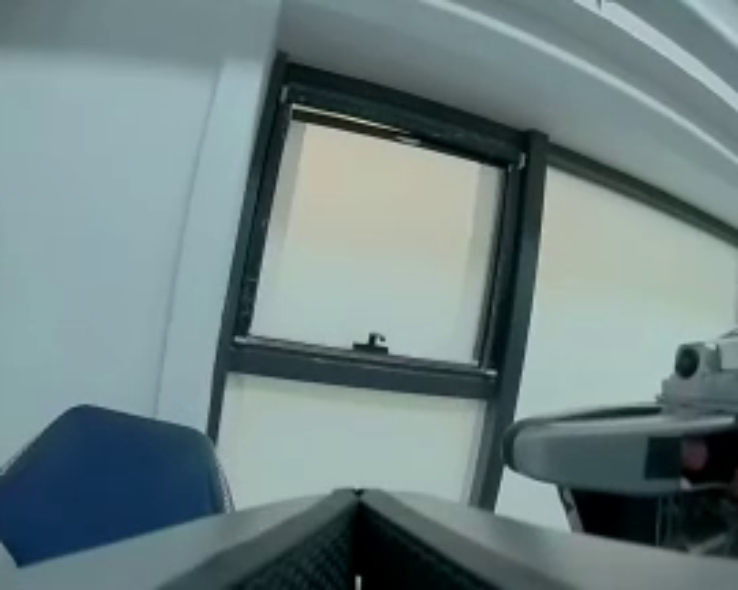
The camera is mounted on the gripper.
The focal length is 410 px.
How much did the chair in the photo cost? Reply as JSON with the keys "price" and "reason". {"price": null, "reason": "The photo can't show what the chair cost."}
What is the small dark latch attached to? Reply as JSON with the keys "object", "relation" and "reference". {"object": "small dark latch", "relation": "on", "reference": "bottom edge of the upper window pane's frame"}
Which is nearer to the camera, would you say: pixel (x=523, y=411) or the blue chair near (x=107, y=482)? The blue chair near (x=107, y=482), it seems.
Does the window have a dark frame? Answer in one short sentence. Yes, the window's frame is dark.
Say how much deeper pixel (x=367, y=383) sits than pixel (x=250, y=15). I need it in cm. By about 37.4 centimetres.
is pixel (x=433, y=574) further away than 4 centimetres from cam Yes.
